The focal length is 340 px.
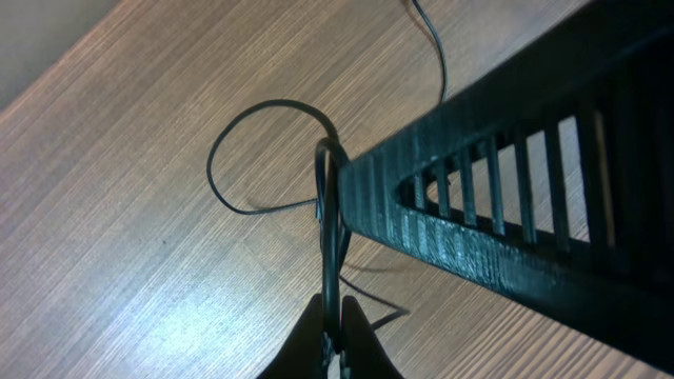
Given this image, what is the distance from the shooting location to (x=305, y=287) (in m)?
0.332

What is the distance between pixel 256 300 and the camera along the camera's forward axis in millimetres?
333

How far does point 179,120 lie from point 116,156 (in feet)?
0.245

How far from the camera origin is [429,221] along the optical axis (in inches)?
2.67

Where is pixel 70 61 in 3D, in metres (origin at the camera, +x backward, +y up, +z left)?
(-0.358, 0.137, 0.284)

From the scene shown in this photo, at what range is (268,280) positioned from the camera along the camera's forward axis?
0.334m

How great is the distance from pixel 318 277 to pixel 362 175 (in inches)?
10.70

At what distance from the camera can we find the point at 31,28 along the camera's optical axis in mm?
324

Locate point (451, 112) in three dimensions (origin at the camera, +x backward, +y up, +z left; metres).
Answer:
(-0.065, 0.015, -0.022)

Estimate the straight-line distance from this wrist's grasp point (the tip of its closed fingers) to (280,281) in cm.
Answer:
25.1

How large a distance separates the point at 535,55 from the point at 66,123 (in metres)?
0.436

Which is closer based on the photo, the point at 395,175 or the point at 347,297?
the point at 395,175

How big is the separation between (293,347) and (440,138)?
1.92 inches

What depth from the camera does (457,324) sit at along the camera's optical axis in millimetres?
326

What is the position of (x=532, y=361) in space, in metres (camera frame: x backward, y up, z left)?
(-0.321, -0.163, -0.185)

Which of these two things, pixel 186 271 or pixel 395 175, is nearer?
pixel 395 175

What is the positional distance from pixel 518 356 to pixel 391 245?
1.082 feet

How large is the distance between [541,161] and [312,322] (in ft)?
1.063

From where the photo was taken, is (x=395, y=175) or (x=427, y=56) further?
(x=427, y=56)

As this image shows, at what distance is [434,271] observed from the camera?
0.330 m

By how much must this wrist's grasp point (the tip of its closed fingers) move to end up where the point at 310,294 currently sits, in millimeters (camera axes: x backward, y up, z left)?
(-236, -67, 26)

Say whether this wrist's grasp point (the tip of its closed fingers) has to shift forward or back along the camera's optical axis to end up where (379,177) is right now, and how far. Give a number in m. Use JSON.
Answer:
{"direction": "back", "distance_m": 0.021}

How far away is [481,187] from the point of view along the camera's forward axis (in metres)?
0.329

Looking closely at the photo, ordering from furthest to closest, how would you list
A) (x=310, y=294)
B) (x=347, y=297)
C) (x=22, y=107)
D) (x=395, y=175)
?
(x=22, y=107) > (x=310, y=294) > (x=347, y=297) > (x=395, y=175)

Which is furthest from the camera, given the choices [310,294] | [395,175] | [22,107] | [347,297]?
[22,107]

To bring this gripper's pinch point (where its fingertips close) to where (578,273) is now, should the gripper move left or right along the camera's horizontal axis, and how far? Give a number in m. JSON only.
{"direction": "right", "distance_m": 0.038}

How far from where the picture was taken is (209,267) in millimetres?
337
